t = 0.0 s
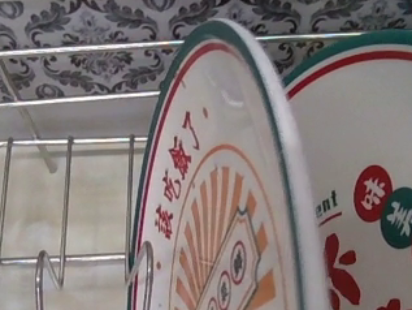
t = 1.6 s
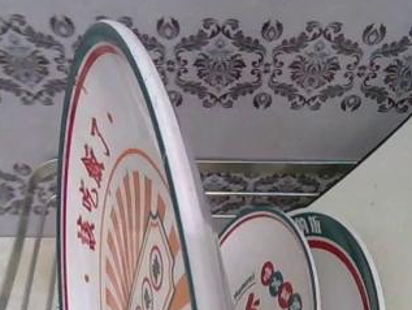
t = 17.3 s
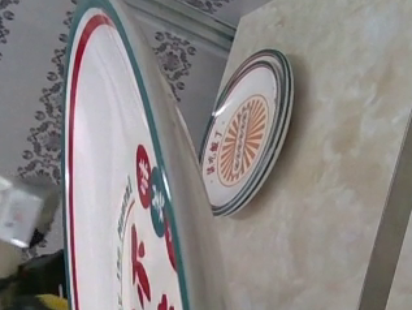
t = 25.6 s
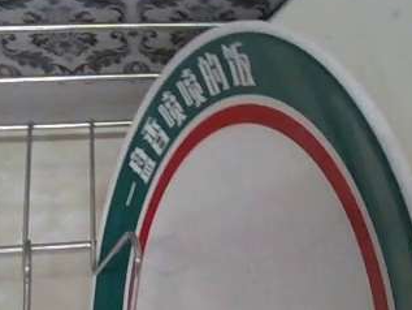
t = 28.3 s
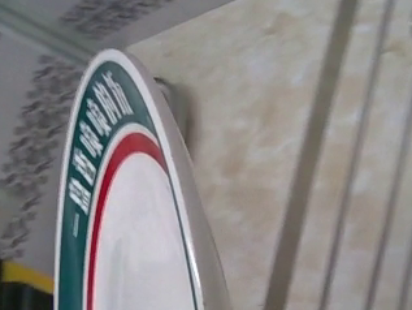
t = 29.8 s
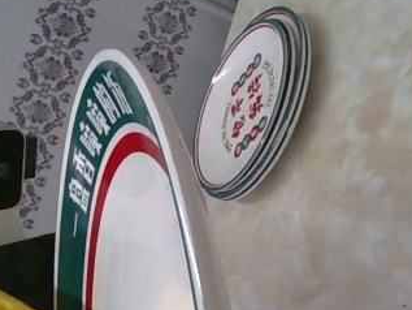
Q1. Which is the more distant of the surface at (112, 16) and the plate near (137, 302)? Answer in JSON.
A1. {"value": "surface at (112, 16)"}

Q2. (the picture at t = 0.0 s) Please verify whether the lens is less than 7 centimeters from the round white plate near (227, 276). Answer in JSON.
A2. {"value": false}

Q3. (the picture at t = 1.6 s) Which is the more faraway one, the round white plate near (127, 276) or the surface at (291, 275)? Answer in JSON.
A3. {"value": "surface at (291, 275)"}

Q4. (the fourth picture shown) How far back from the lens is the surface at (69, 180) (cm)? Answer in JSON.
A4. {"value_cm": 26.5}

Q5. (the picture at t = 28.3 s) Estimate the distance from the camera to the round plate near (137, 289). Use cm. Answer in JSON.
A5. {"value_cm": 16.8}

